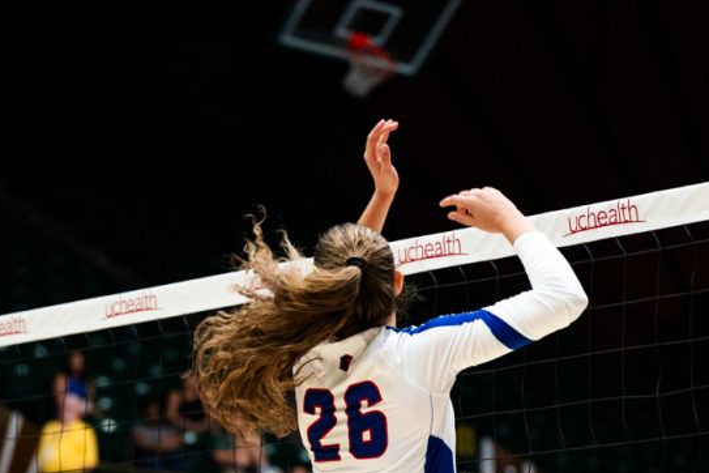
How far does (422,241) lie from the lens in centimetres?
663

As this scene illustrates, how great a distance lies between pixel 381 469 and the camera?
174 inches

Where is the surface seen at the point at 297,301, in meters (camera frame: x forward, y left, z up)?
(4.44, 0.14, -0.16)

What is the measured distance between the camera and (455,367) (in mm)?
4474

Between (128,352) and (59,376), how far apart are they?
370cm

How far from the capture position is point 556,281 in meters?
4.42

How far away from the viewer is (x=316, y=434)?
178 inches

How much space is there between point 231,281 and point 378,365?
2.59m

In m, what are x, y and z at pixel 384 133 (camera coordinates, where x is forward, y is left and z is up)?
(5.13, -0.08, 0.29)

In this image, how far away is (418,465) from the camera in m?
4.44

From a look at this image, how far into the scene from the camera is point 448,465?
14.8ft

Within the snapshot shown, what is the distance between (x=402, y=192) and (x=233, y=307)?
52.0ft

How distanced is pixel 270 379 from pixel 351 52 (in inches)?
682

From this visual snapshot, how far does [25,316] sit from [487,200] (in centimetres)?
336

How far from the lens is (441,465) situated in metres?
4.49

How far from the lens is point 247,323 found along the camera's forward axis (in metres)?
4.57

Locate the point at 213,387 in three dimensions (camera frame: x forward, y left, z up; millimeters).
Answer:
(4658, 364, -389)
